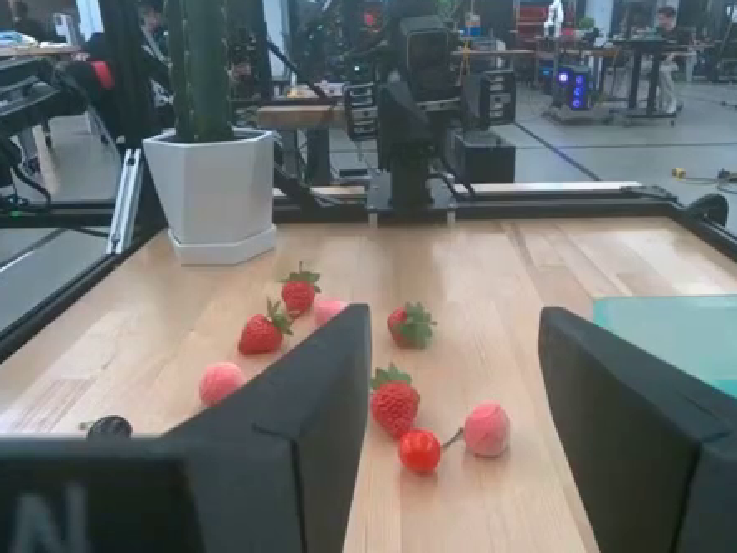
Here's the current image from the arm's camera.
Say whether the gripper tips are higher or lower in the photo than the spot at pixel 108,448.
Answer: higher
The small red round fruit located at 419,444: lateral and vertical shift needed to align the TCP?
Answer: left 3 mm, then down 162 mm
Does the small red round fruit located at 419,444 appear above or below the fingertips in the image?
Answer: below
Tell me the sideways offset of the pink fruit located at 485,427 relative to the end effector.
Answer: right 38 mm
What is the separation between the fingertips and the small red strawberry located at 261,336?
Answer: around 363 mm
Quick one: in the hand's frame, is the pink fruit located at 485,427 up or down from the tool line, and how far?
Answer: down 162 mm
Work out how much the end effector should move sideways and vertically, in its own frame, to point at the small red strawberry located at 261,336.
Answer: left 131 mm, then down 165 mm
